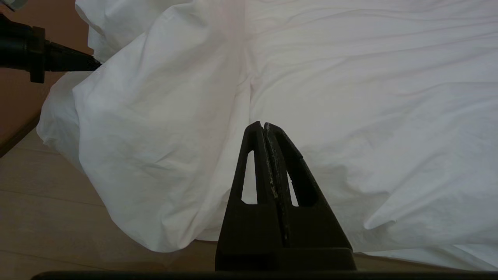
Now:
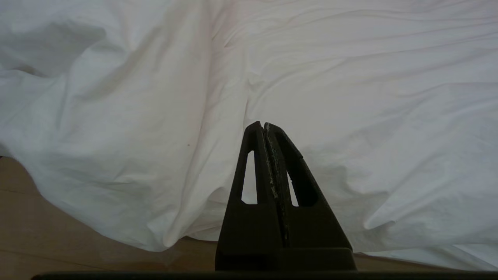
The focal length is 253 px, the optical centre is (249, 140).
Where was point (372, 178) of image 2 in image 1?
[372, 177]
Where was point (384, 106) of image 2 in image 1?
[384, 106]
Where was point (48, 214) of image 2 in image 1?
[47, 214]
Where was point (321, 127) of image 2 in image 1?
[322, 127]
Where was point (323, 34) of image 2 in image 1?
[323, 34]
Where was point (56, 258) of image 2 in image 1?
[55, 258]
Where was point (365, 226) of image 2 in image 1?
[366, 226]
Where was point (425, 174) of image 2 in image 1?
[426, 174]
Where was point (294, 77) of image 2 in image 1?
[294, 77]
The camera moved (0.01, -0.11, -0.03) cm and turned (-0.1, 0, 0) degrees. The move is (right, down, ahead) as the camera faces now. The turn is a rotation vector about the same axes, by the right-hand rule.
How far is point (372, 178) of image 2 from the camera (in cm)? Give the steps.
In image 1: (372, 177)
Lens distortion: small
Corrected for the turn = (372, 177) rotated by (0.1, 0, 0) degrees = (372, 177)
Shift in y = 177 - 178 = -1 px, too small to triangulate
Depth by eye ~ 30.9 cm
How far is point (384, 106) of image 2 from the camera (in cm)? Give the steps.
In image 1: (384, 106)
Lens distortion: small
Corrected for the turn = (384, 106) rotated by (0.1, 0, 0) degrees = (384, 106)
Shift in x = 384 - 384 = 0 px, too small to triangulate
Depth by eye ~ 33.0 cm
